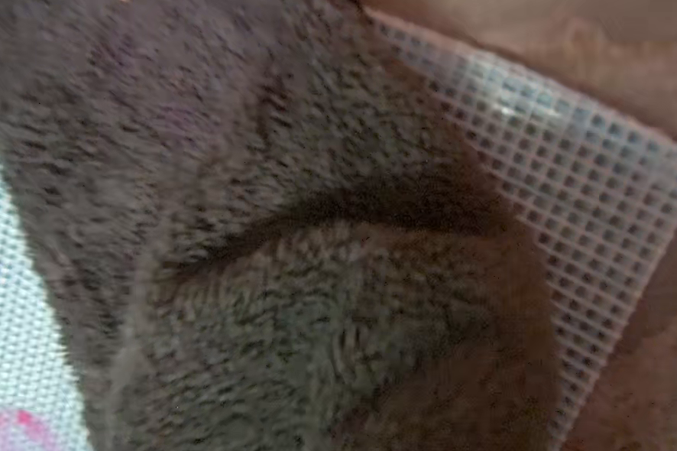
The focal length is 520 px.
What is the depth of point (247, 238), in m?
0.094
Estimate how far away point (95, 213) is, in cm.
10.2
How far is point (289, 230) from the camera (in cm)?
9.3
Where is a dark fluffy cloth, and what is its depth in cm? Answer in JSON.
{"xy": [192, 66], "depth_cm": 9.8}
